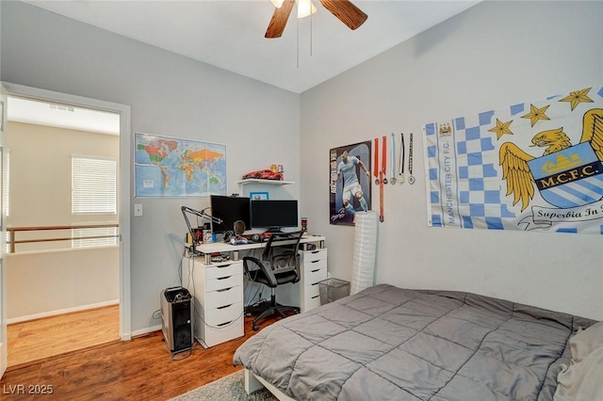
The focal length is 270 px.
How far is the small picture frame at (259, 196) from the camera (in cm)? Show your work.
Opposite edges: (249, 196), (268, 195)
Actual span ≈ 23.8 cm
Apparent span = √((268 - 249)² + (196 - 195)²) = 19 px
Distance from the camera = focal length · actual span / apparent span = 270 · 23.8 / 19 = 338.2 cm
